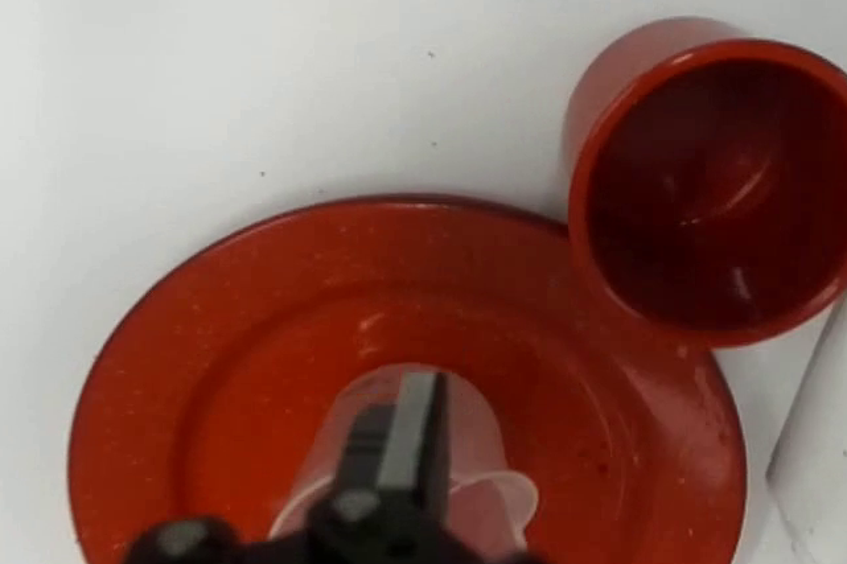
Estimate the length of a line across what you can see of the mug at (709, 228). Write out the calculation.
Real span ≈ 8.9 cm
Endpoints: (653, 324), (812, 53)
Span in the image = √((812 − 653)² + (324 − 53)²) = 314 px
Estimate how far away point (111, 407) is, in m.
0.349
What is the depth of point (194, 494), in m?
0.367
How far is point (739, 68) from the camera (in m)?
0.317
